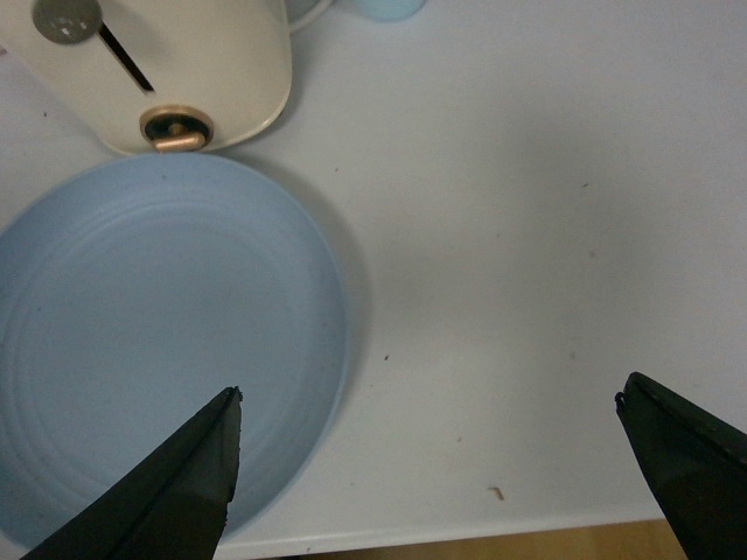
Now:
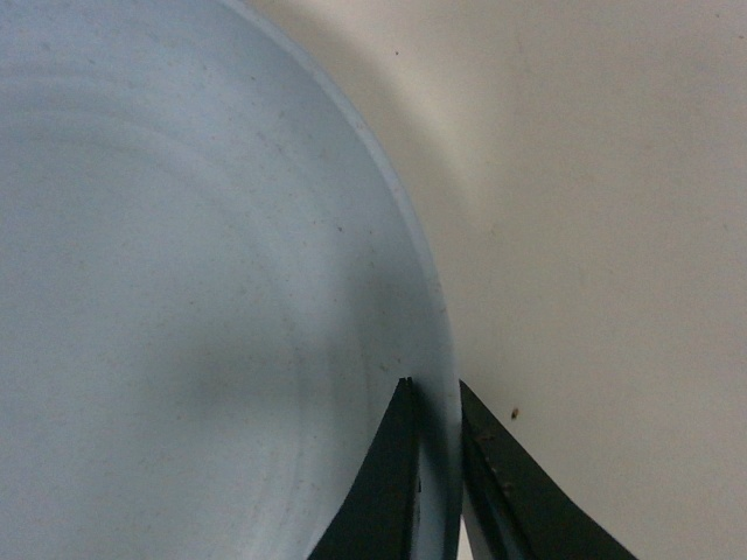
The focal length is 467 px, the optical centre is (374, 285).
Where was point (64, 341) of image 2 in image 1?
[201, 316]
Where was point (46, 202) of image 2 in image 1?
[200, 260]
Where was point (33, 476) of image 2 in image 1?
[180, 372]
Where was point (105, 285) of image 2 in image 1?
[221, 295]
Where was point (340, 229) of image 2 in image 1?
[318, 277]
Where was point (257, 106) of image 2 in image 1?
[291, 230]
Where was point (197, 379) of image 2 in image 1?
[255, 335]
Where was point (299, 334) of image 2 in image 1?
[299, 318]
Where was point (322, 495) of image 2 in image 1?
[302, 384]
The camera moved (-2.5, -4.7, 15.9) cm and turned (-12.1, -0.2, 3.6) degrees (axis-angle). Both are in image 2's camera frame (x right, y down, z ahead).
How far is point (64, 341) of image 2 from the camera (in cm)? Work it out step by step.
In image 1: (201, 316)
Lens distortion: small
Corrected for the turn = (201, 316) rotated by (12.1, 0.2, -3.6) degrees = (201, 228)
Disparity in x = 201 - 64 = 137 px
Pixels from centre = 201 - 374 = -173 px
Depth = (focal length * move right - pixels from centre * move ahead) / disparity = (467 * (-2.5) - (-173) * 15.9) / 137 = (-1167.5 - (-2750.7)) / 137 = 1583.2 / 137 = 11.6 cm
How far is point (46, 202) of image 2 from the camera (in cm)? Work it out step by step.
In image 1: (200, 260)
Lens distortion: small
Corrected for the turn = (200, 260) rotated by (12.1, 0.2, -3.6) degrees = (192, 170)
Disparity in x = 192 - 46 = 146 px
Pixels from centre = 192 - 374 = -182 px
Depth = (focal length * move right - pixels from centre * move ahead) / disparity = (467 * (-2.5) - (-182) * 15.9) / 146 = (-1167.5 - (-2893.8)) / 146 = 1726.3 / 146 = 11.8 cm
